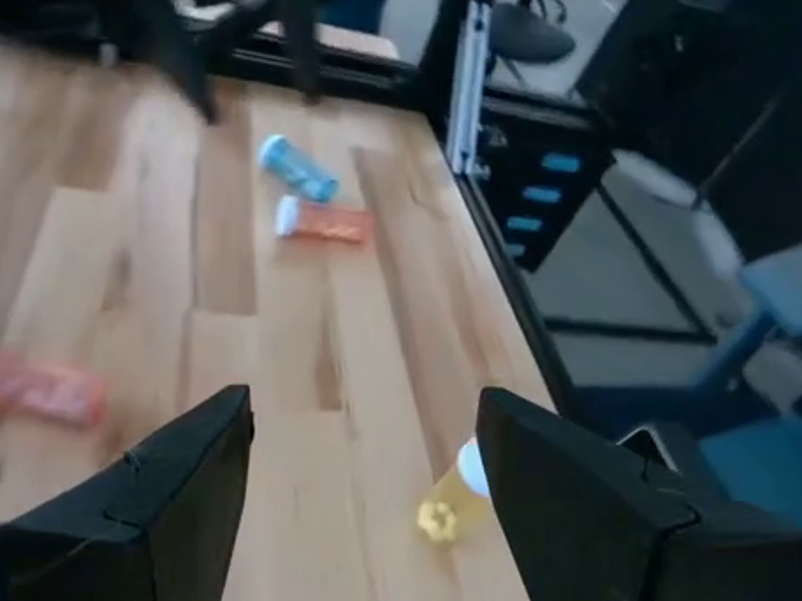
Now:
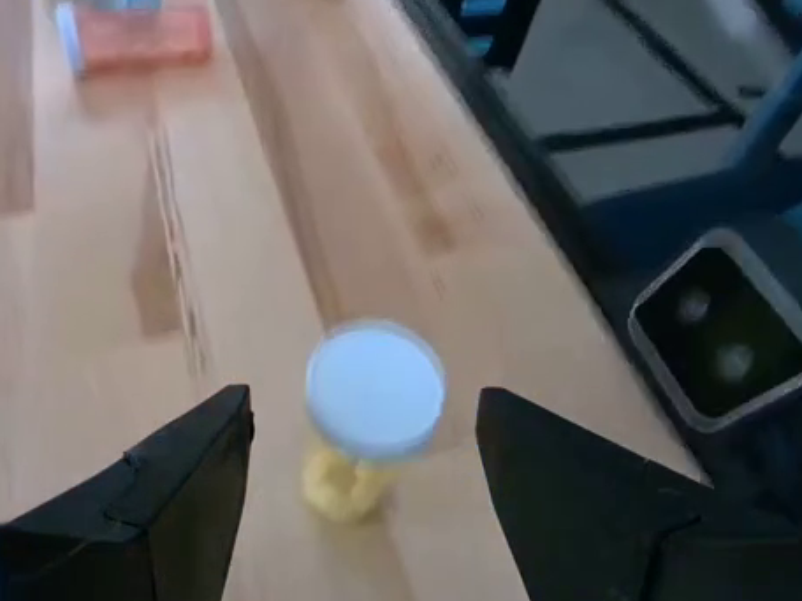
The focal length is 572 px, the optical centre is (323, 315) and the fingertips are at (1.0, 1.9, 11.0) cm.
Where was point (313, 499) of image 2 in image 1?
[425, 527]
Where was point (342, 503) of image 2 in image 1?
[440, 533]
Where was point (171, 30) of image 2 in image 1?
[339, 221]
